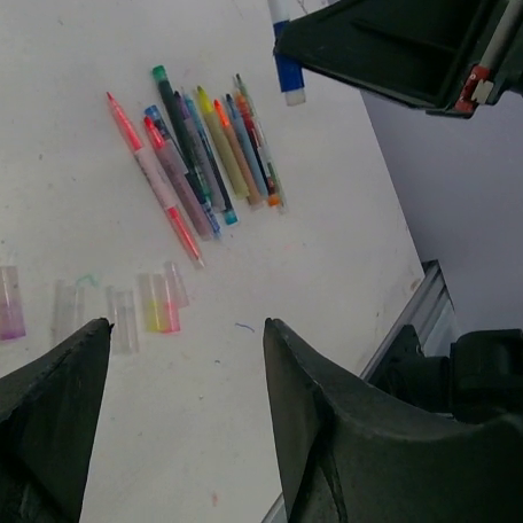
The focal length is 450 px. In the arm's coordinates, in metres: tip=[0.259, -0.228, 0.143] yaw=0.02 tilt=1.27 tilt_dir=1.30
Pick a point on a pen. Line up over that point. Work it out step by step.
Pen: at (146, 161)
Where the gripper would land: (25, 352)
Offset right in the image ≈ 0.068 m
Offset up in the image ≈ 0.141 m
Image right, in the arm's axes = (cos(yaw), sin(yaw)) = (cos(0.02), sin(0.02)) = (1.000, 0.020)
Image up, in the arm's axes = (-sin(yaw), cos(yaw)) = (-0.020, 1.000)
Move = offset right * image right + offset up * image up = 0.068 * (1.000, 0.020) + 0.141 * (-0.020, 1.000) = (0.065, 0.142) m
New position = tip + move = (0.259, -0.228) + (0.065, 0.142) = (0.324, -0.086) m
Length of the move = sqrt(0.065^2 + 0.142^2) = 0.156 m
Already lined up (within 0.02 m)? 0.156 >= 0.02, so no
